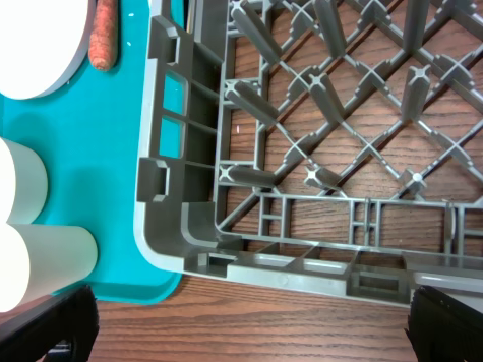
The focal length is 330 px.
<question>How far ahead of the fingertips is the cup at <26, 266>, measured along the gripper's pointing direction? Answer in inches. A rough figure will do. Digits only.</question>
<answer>6</answer>
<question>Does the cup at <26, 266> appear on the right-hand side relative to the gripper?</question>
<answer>no</answer>
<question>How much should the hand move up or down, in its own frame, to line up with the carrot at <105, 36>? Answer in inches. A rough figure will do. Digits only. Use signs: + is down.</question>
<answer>-3</answer>
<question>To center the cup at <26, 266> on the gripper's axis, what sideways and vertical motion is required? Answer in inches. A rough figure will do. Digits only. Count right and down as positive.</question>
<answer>[-7, 4]</answer>
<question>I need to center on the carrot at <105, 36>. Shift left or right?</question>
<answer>left</answer>
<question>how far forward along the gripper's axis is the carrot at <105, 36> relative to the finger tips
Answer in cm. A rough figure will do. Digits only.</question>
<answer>29</answer>
